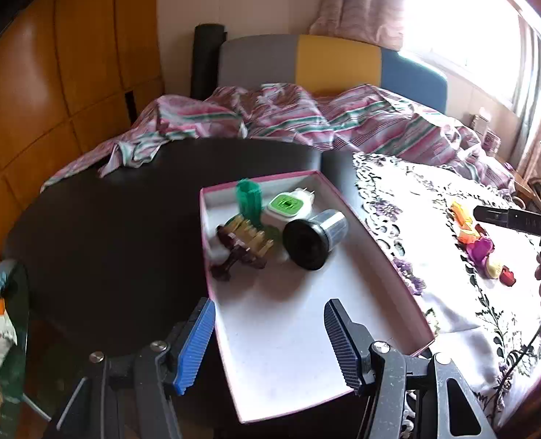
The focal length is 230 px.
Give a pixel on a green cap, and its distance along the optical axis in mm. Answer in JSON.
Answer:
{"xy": [250, 201], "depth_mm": 269}

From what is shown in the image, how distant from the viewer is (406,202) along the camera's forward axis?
14.36 inches

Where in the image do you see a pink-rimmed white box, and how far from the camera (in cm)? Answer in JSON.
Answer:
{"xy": [356, 264], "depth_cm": 25.1}

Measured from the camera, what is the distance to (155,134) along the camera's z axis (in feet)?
1.84

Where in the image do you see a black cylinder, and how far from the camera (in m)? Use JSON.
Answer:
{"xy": [313, 239], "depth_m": 0.228}

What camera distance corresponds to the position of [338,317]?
92mm

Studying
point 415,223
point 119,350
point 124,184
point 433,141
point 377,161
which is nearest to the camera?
point 119,350

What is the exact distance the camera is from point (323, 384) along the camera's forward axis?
153 mm

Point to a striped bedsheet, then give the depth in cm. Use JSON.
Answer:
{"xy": [307, 119], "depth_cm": 65.4}

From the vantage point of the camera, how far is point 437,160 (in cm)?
53.1

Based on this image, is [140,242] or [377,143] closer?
[140,242]

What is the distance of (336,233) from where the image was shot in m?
0.24

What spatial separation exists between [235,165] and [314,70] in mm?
721

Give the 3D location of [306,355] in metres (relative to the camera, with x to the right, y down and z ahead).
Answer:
(0.034, 0.123, 0.175)

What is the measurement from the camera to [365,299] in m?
0.22

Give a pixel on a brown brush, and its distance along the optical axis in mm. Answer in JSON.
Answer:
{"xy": [247, 243], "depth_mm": 213}

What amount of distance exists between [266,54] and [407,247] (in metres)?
1.00

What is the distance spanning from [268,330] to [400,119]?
738 millimetres

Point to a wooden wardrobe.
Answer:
(52, 79)

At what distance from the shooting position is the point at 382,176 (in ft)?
1.39

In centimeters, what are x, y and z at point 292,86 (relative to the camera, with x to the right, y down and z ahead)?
(8.8, -54.2, 79.4)

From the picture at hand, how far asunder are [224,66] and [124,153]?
73.2cm

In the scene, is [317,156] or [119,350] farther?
[317,156]
